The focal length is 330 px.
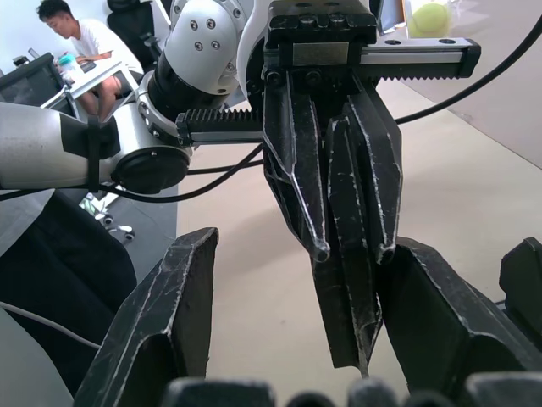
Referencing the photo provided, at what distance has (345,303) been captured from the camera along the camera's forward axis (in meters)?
0.081

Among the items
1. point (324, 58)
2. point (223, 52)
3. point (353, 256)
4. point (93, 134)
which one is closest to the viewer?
point (353, 256)

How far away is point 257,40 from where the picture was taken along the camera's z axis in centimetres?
14.0

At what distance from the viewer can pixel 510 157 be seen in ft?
1.113

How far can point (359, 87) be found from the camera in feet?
0.362

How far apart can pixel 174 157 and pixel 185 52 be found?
9.4 cm

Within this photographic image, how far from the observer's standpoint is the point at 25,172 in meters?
0.245

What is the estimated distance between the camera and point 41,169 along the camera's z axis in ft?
0.817

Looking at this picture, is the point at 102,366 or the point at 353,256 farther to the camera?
the point at 353,256

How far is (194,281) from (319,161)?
0.042m

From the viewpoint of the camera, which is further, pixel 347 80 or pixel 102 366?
pixel 347 80

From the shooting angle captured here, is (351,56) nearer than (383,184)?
No

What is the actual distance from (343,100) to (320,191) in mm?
51

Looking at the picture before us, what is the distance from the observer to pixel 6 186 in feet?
0.810

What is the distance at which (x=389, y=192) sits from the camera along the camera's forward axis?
7.7 cm

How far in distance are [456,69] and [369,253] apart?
93 mm

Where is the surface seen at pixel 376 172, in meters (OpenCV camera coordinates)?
(0.025, -0.007, 0.079)

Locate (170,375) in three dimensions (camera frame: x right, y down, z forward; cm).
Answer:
(-1.9, 3.3, 6.2)

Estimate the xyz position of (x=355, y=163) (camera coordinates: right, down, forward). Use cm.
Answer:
(2.1, -0.9, 8.1)

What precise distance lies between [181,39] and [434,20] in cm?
49.4

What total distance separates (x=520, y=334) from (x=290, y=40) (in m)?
0.099

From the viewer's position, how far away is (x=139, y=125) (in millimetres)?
268

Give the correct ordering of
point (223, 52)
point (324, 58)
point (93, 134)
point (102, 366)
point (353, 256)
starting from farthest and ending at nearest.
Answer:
point (93, 134), point (223, 52), point (324, 58), point (353, 256), point (102, 366)
